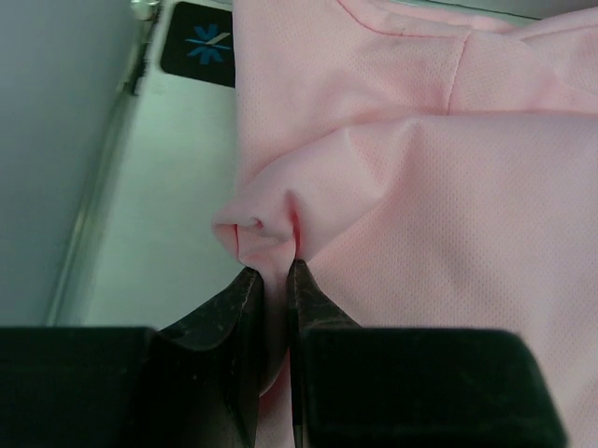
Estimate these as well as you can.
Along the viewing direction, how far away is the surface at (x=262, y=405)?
126 mm.
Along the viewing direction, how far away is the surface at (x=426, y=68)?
149 mm.
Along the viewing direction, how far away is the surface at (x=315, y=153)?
135 mm.
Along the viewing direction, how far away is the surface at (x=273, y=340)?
124 mm.
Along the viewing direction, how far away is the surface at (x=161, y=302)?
158 mm.
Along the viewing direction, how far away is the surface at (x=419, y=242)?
144 mm.
